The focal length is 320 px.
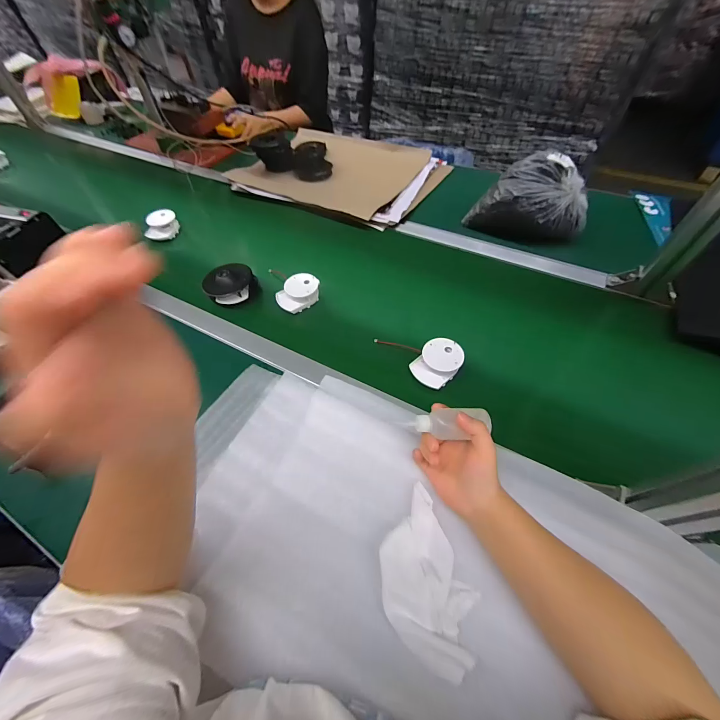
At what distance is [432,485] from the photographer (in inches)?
15.67

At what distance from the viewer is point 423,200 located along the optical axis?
804 millimetres

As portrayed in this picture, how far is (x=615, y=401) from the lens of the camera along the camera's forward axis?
648 millimetres

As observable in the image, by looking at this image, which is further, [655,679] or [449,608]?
[449,608]

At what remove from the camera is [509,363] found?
2.883 feet

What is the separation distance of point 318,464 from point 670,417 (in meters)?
0.60

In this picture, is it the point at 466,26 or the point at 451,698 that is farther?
the point at 466,26

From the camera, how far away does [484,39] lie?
1421mm

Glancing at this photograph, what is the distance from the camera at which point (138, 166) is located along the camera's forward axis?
112.0cm

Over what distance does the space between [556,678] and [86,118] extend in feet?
6.20

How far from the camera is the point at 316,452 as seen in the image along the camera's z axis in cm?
42.4

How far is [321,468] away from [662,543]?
356mm

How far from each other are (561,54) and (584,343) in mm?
1418

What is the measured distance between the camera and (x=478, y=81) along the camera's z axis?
1534 mm

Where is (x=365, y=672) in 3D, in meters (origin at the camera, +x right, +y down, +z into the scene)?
(0.006, 0.305, 0.307)

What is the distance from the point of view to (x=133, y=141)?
1.10m

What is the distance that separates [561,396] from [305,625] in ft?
2.40

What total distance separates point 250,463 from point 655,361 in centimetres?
71.6

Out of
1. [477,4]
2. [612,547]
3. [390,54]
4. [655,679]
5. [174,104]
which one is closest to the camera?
[655,679]

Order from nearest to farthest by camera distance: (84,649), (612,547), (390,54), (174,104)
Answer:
(84,649), (612,547), (174,104), (390,54)

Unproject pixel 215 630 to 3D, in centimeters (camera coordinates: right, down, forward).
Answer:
(-15.1, 28.2, 32.9)

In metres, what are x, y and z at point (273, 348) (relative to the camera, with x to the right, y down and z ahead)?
(-0.150, -0.020, 0.546)

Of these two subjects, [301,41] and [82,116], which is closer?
[301,41]
